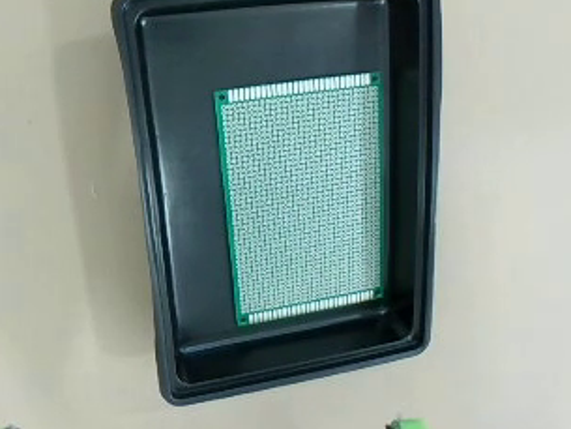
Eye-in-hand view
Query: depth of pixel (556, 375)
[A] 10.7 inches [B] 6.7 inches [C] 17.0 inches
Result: [C] 17.0 inches
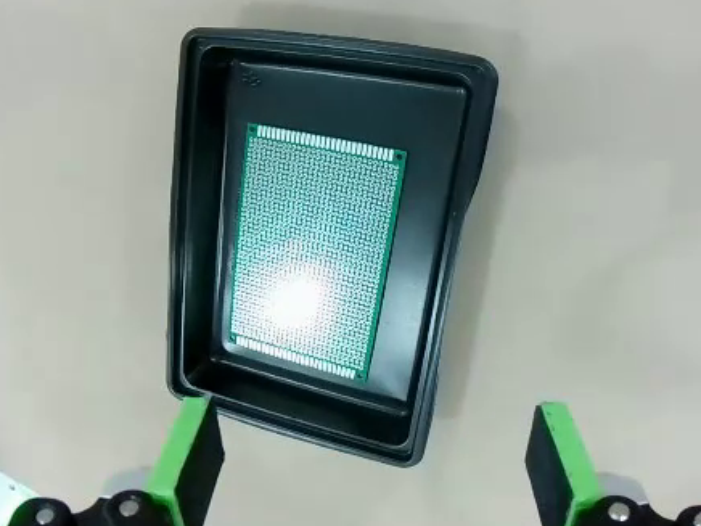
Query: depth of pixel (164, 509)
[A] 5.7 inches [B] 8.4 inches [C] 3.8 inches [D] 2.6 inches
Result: [C] 3.8 inches
